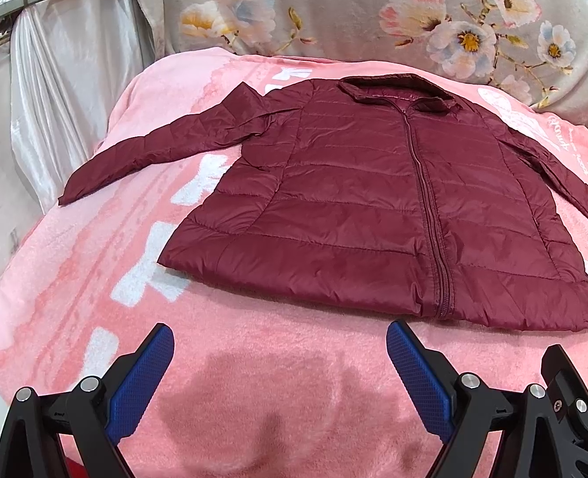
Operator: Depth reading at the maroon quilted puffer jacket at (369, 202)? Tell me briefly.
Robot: Approximately 28.4 centimetres.
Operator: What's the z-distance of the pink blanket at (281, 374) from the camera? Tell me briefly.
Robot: Its depth is about 19.6 centimetres.
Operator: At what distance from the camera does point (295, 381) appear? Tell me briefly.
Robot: Somewhere near 19.1 centimetres.
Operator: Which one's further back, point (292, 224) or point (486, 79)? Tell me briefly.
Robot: Point (486, 79) lies farther out.
